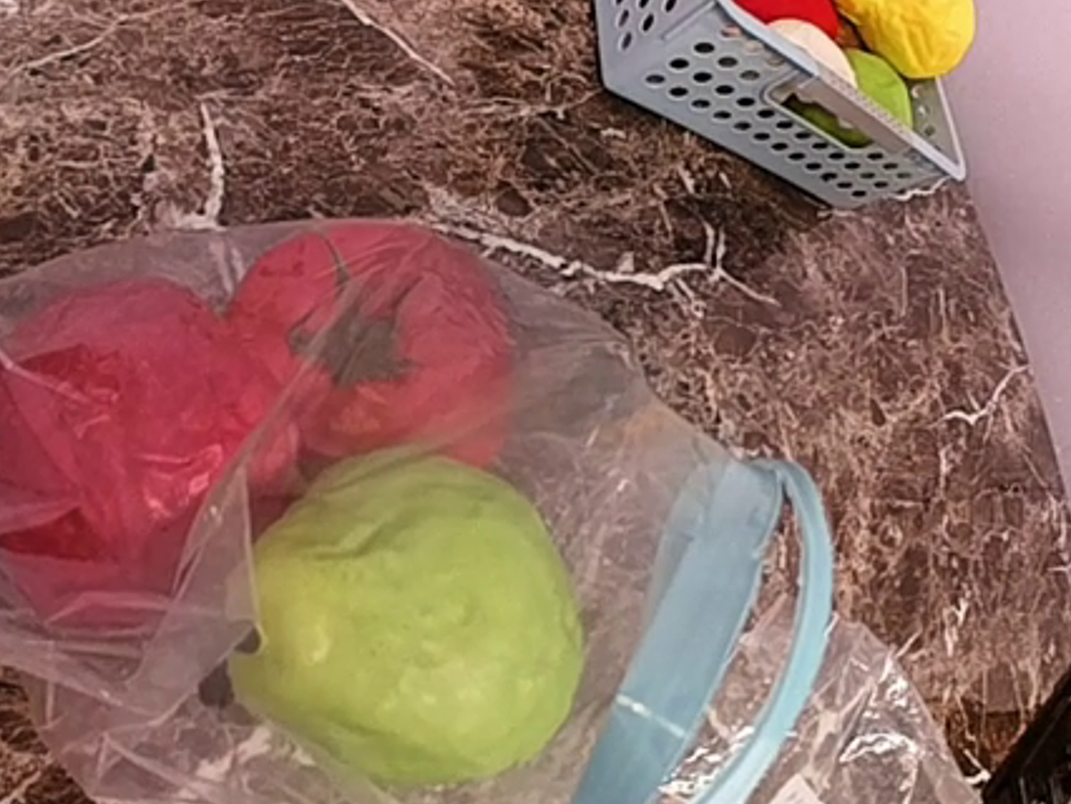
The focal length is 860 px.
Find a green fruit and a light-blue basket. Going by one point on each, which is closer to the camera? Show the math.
Green fruit: at (416, 614), depth: about 15.0 cm
Light-blue basket: at (732, 56), depth: about 33.7 cm
Comparison: 15.0 < 33.7
Answer: green fruit
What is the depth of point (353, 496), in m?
0.161
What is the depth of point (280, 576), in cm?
14.6
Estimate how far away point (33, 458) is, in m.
0.152
